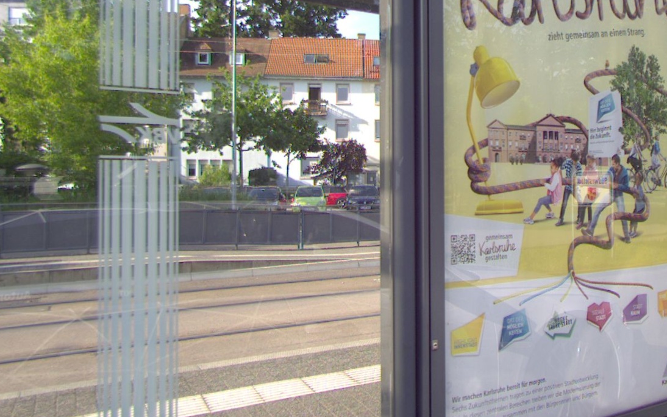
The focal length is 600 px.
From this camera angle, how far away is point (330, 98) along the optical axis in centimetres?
162

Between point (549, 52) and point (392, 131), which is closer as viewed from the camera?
point (392, 131)

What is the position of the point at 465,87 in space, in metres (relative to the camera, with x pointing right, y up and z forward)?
(0.38, 0.33, 1.68)

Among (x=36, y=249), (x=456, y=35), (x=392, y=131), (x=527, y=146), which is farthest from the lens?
(x=36, y=249)

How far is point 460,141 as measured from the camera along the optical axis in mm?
1671

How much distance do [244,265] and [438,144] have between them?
9359 mm

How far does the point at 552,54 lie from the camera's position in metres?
1.94

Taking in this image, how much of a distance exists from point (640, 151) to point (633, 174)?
0.33 feet

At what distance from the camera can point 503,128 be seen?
5.87 feet

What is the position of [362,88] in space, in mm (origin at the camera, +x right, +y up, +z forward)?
(84, 321, 1658)

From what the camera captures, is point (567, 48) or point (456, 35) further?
point (567, 48)

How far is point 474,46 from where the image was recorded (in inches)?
72.8

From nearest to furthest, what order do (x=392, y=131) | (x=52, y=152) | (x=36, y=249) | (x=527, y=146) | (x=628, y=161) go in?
(x=52, y=152), (x=392, y=131), (x=527, y=146), (x=628, y=161), (x=36, y=249)

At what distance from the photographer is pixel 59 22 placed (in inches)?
54.8

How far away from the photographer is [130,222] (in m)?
12.9

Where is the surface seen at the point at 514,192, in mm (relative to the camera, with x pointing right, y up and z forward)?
(577, 48, 1844)

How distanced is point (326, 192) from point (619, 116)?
1.17 m

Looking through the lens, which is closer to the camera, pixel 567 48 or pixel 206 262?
pixel 567 48

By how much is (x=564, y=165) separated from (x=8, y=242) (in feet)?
39.8

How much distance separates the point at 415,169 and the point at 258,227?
1237cm

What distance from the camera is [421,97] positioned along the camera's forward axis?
1.60m

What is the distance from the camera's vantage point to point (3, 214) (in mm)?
12029

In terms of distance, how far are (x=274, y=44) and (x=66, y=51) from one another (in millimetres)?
53680
